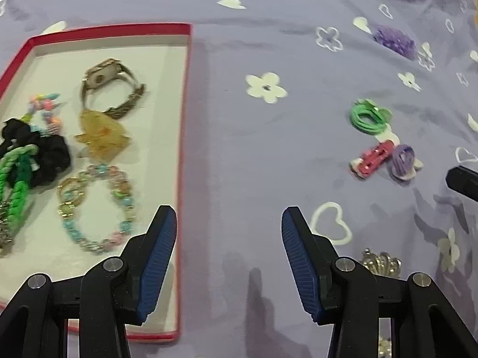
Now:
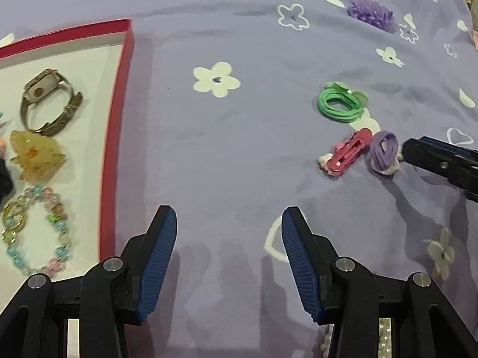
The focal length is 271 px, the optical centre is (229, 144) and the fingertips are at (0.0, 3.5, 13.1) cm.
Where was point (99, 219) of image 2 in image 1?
[177, 195]
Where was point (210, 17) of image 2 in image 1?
[258, 32]
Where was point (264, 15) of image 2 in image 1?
[304, 35]
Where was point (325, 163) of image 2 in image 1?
[356, 166]
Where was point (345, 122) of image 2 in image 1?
[372, 134]
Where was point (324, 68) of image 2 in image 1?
[355, 87]
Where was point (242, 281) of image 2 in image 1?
[277, 271]
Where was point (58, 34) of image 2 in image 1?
[118, 28]
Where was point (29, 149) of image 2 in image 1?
[103, 127]
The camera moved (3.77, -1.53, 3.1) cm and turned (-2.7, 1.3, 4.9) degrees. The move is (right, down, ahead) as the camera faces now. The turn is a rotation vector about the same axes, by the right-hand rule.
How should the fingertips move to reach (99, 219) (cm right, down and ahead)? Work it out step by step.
Match in image 1: (177, 195)
Lens distortion: too large to triangulate
Estimated depth: about 13.4 cm
Right of the camera: about -7.2 cm
Down from the camera: about 4.2 cm
Offset = (right, down, depth) - fingertips = (-7.2, 4.2, 13.4) - (0.0, 3.5, 13.1) = (-7.2, 0.7, 0.3) cm
Between the fingers? no
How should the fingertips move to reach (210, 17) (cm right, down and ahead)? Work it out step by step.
Match in image 1: (258, 32)
Lens distortion: too large to triangulate
Estimated depth: about 27.8 cm
Right of the camera: about -2.1 cm
Down from the camera: about -14.1 cm
Offset = (right, down, depth) - fingertips = (-2.1, -14.1, 27.8) - (0.0, 3.5, 13.1) = (-2.1, -17.6, 14.7) cm
Between the fingers? no
